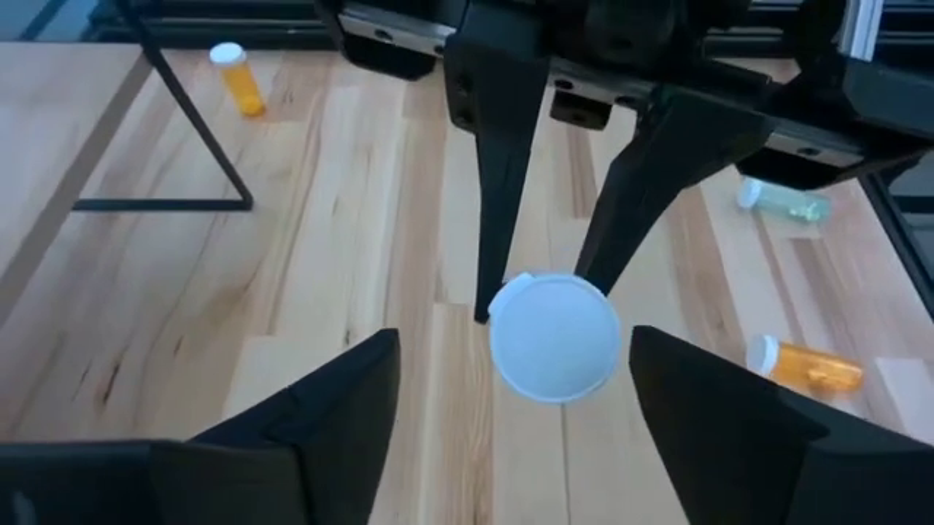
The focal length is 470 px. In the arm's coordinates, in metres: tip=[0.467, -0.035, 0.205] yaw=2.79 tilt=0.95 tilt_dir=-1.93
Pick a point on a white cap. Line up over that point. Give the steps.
White cap: at (555, 336)
Going straight down, the gripper lands at: (515, 349)
Gap right in the picture ≈ 0.007 m
Gap up in the picture ≈ -0.004 m
Picture right, in the arm's axes = (cos(yaw), sin(yaw)) = (cos(2.79), sin(2.79)) = (-0.939, 0.344)
Picture up, in the arm's axes = (-sin(yaw), cos(yaw)) = (-0.344, -0.939)
Move = gap right × picture right + gap up × picture up = 0.007 × (-0.939, 0.344) + (-0.004) × (-0.344, -0.939) = (-0.005, 0.006) m
Goal = tip + move = (0.467, -0.035) + (-0.005, 0.006) = (0.462, -0.029) m
Distance to move = √((-0.005)² + 0.006²) = 0.008 m
Already lined up (within 0.02 m)? 0.008 < 0.02, so yes
